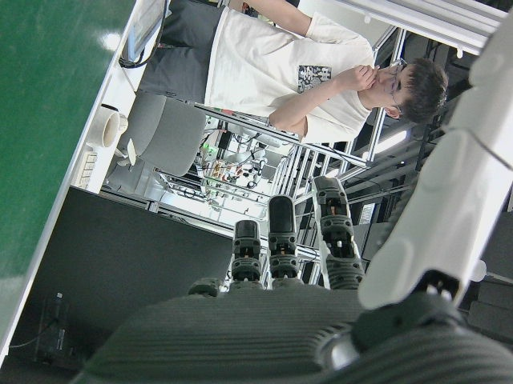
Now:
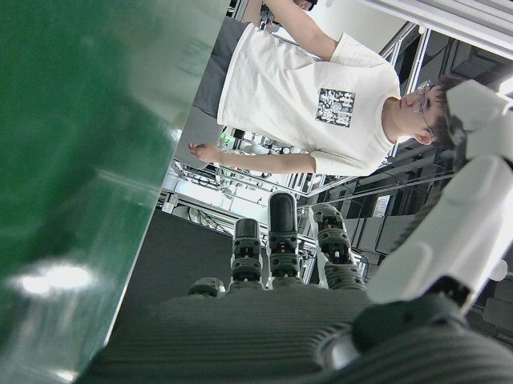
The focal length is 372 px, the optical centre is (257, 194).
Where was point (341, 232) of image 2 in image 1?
moved
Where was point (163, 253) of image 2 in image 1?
[123, 243]
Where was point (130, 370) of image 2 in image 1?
on the gripper
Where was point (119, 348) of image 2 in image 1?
on the gripper
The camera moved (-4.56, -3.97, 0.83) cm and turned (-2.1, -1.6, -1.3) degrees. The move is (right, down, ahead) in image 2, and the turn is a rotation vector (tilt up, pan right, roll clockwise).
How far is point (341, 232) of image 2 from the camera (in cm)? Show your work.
Same point in image 1: it moved, so can't triangulate
Depth ≈ 18.3 cm
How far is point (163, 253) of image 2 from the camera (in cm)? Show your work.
Same point in image 1: (123, 243)
Lens distortion: small
Corrected for the turn = (123, 243) rotated by (2.1, 1.6, 1.3) degrees = (134, 226)
Parallax in x = 134 − 163 = -29 px
Pixels from centre = 134 − 257 = -123 px
Depth = (focal length × move right − pixels from centre × move ahead) / parallax = (372 × (-4.56) − (-123) × 0.83) / (-29) = (-1696.32 − (-102.09)) / (-29) = -1594.23 / (-29) = 55.0 cm
